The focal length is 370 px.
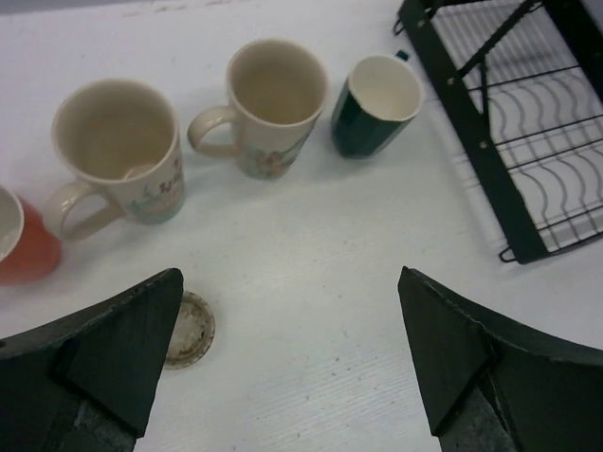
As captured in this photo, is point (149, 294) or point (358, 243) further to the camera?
point (358, 243)

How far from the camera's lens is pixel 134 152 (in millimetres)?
363

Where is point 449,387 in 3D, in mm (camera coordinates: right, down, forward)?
(41, 45, 100)

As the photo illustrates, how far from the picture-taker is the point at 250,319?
0.40m

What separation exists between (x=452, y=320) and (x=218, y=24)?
51.9cm

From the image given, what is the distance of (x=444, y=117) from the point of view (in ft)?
1.71

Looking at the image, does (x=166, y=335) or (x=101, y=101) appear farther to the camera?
(x=101, y=101)

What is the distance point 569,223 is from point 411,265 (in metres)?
0.24

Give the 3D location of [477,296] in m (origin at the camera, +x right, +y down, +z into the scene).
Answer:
(0.218, 0.087, 0.451)

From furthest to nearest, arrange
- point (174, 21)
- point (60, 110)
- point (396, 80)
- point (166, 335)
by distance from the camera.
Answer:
point (174, 21), point (396, 80), point (60, 110), point (166, 335)

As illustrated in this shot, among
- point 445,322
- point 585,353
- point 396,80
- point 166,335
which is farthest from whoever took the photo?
point 396,80

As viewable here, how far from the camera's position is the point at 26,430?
6.9cm

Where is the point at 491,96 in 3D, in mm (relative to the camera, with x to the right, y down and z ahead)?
(274, -187, 526)

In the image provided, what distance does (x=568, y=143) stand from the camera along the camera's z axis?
1.727ft

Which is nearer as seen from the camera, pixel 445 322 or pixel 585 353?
pixel 585 353

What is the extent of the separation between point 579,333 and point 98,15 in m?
0.73

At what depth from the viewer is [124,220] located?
0.40 meters

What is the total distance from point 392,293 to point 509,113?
321mm

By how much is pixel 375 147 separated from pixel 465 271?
192 mm

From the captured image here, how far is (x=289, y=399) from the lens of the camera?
379 mm

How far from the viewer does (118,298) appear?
11.4 centimetres

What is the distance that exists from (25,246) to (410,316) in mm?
305

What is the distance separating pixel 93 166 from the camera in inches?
12.50
